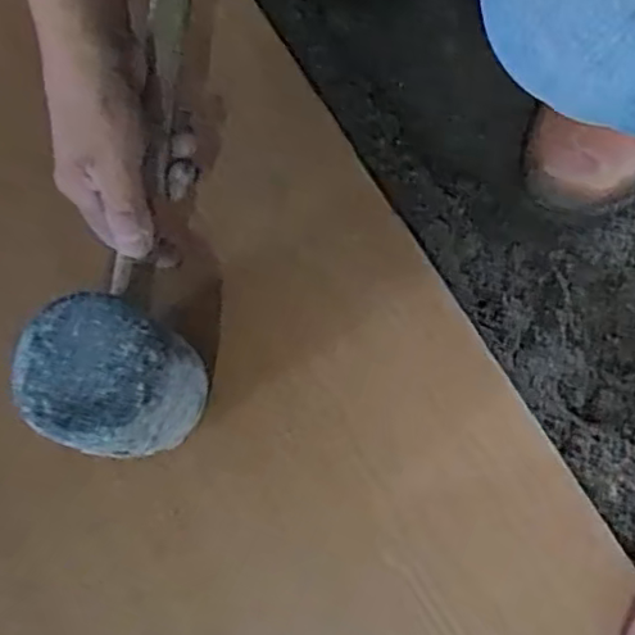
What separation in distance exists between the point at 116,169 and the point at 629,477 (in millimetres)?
367

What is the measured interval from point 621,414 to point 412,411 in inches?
6.31

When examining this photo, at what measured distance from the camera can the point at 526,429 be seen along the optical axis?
1.556 ft

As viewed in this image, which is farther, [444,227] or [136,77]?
[444,227]

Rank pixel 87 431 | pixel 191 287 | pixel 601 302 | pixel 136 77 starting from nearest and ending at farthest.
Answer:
pixel 87 431, pixel 136 77, pixel 191 287, pixel 601 302

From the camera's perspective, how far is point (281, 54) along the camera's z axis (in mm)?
550

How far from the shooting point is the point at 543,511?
0.462 m

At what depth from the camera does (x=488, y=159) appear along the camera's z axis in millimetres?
572

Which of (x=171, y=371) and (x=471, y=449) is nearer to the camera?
(x=171, y=371)

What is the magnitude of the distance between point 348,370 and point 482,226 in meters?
0.156

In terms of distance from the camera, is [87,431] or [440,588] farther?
[440,588]

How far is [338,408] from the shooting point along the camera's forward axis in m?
0.482

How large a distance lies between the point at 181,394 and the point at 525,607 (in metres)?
0.236

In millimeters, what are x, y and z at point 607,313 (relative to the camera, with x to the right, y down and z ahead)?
(210, -3, 539)

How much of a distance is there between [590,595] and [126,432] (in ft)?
0.931

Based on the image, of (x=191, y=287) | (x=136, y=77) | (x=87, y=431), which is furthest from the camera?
(x=191, y=287)

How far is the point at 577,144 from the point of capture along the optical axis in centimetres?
53.4

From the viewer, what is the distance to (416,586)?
0.453m

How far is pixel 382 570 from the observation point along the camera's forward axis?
45.6 cm

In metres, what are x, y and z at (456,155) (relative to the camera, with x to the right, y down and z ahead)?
(0.104, -0.122, 0.564)

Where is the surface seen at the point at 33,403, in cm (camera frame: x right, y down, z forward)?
(-13.6, 4.1, 37.8)

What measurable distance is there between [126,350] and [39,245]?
0.209m

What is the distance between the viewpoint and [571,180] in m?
0.524
